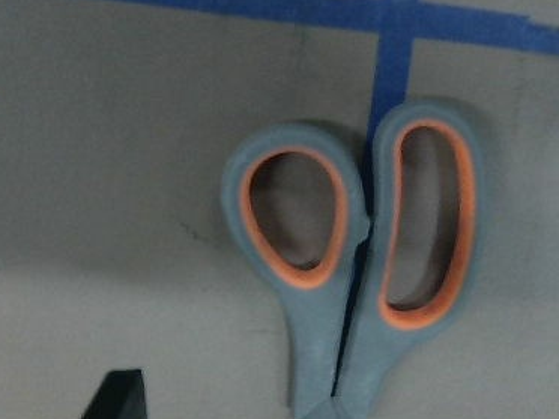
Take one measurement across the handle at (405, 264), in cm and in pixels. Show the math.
Real size ≈ 3.2 cm
Opposite edges: (367, 259), (469, 274)
Apparent size = sqrt((469 - 367)^2 + (274 - 259)^2) = 103 px
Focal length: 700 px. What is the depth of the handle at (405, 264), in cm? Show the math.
Depth = focal length * real size / apparent size = 700 * 3.2 / 103 = 21.7 cm
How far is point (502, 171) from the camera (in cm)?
21.1
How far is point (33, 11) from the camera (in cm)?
19.0
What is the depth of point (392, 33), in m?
0.198
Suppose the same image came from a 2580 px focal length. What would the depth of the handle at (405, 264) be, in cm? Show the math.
Depth = focal length * real size / apparent size = 2580 * 3.2 / 103 = 80.2 cm
